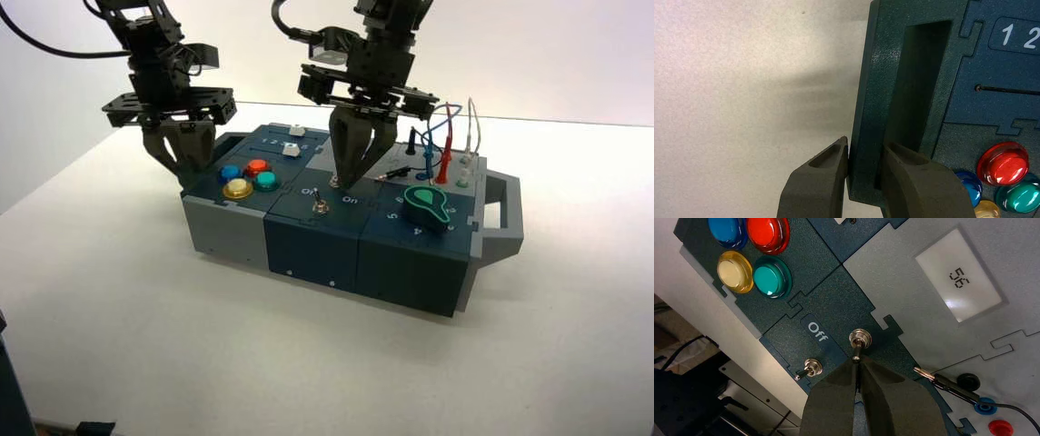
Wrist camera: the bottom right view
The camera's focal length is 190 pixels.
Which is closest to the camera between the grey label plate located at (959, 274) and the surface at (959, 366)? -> the grey label plate located at (959, 274)
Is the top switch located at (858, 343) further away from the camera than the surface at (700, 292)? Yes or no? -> no
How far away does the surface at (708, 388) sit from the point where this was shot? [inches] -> about 17.1 in
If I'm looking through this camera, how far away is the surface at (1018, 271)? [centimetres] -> about 10.8 cm
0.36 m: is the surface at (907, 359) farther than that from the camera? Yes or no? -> no
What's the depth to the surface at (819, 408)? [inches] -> about 2.7 in
